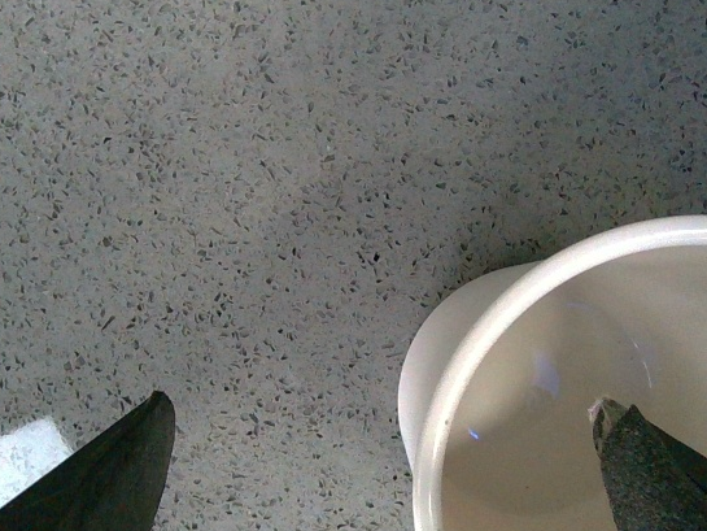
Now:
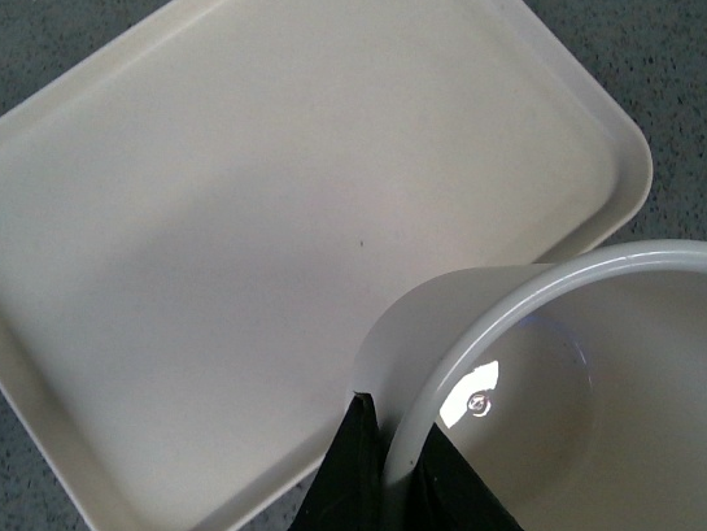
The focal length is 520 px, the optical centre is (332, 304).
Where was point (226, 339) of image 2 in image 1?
out of view
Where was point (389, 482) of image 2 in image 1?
on the gripper
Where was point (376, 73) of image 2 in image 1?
out of view
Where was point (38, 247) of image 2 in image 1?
out of view
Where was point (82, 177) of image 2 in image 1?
out of view
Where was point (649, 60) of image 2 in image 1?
out of view
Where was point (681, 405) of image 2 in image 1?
out of view
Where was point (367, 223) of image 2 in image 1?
out of view
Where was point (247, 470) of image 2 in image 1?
out of view
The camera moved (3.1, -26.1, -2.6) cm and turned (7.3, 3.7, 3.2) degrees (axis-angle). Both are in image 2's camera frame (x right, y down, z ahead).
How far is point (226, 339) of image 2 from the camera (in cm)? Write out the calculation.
In image 1: out of view, so can't triangulate
Estimated depth: about 23.8 cm
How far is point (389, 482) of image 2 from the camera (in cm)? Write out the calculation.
In image 1: it moves with the camera, so can't triangulate
Estimated depth: about 7.8 cm
